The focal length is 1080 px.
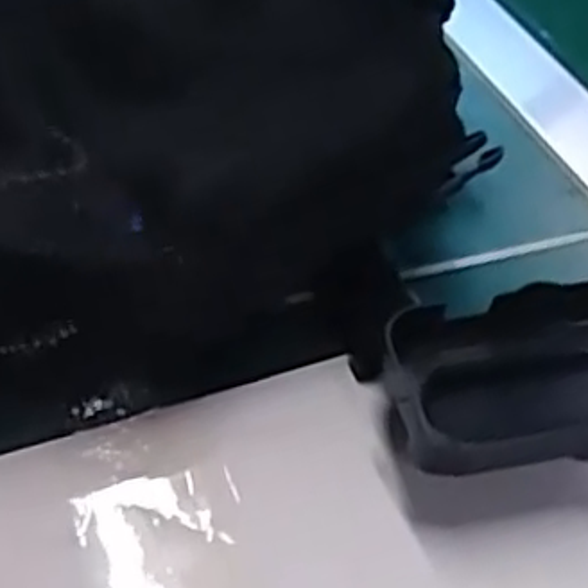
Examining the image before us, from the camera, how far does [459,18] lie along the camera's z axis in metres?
0.47

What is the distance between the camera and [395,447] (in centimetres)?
32.5

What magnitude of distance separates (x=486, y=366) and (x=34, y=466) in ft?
0.45

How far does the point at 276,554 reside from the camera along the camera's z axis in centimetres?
29.6

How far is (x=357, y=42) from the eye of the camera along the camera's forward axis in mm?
387

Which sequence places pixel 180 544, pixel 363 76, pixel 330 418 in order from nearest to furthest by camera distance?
pixel 180 544 → pixel 330 418 → pixel 363 76

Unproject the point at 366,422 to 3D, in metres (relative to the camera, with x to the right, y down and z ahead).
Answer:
(0.022, 0.038, 0.329)

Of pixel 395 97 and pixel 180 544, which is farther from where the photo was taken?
pixel 395 97

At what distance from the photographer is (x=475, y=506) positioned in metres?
0.31

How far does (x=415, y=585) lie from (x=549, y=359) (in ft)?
0.28

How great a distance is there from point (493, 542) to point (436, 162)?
5.89 inches

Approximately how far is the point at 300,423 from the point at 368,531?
0.04 meters

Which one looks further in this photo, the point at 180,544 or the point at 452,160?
the point at 452,160

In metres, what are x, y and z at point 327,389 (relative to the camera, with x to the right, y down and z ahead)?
(0.010, 0.030, 0.338)

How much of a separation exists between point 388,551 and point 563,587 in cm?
4.8

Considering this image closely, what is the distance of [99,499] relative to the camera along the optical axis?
11.79 inches

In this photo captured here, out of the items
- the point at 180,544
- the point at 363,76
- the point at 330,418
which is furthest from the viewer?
the point at 363,76

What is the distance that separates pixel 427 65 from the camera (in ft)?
1.31

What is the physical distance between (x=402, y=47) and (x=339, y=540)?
0.608ft

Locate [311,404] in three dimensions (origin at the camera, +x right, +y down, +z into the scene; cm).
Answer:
(0.5, 3.4, 33.5)

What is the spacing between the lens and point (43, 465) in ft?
1.02

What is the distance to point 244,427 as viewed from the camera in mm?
326
